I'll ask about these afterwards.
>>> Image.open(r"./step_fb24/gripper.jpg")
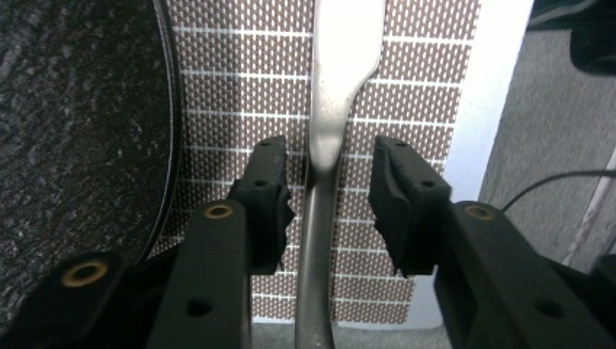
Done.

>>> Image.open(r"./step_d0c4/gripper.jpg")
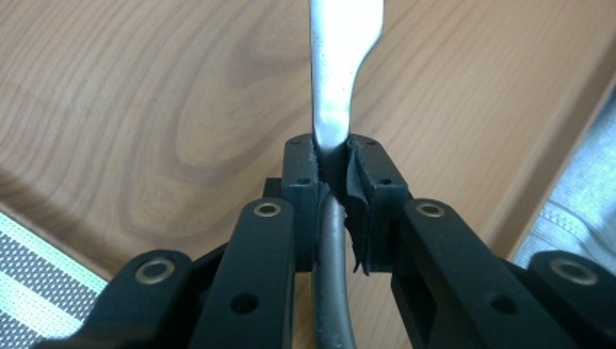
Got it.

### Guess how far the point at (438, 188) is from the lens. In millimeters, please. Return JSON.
{"value_mm": 151}

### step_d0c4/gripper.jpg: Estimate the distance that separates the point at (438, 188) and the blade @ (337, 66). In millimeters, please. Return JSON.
{"value_mm": 89}

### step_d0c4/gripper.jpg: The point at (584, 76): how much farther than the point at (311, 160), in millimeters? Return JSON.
{"value_mm": 83}

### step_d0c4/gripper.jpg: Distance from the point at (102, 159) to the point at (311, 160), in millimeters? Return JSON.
{"value_mm": 87}

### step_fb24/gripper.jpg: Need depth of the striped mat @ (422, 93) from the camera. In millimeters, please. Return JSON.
{"value_mm": 102}

